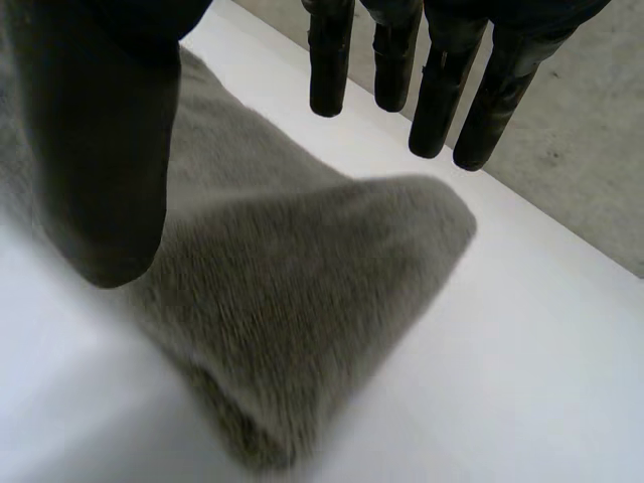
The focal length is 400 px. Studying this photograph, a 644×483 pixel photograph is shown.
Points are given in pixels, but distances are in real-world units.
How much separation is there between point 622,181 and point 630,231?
0.074 m

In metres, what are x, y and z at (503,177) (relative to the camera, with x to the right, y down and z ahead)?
(0.300, -0.098, 0.640)

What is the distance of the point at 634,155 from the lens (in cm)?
53.6

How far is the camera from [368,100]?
0.672 metres

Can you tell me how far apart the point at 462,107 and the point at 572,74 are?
0.154 metres

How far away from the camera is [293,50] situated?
2.380 ft

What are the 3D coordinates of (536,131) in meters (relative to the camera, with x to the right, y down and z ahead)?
(0.331, -0.162, 0.597)

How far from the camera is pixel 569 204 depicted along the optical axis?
1.955 ft

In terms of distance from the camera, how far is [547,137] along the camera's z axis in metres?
0.590

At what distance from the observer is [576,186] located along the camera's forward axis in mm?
585

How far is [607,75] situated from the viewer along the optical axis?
1.748 ft

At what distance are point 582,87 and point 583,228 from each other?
205 millimetres

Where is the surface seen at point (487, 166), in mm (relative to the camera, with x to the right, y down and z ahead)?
(278, -118, 649)

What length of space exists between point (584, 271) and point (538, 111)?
0.842ft

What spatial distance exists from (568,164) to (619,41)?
6.51 inches

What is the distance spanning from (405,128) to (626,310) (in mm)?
380

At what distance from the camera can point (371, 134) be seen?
53.2 centimetres

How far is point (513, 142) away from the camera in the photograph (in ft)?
2.028
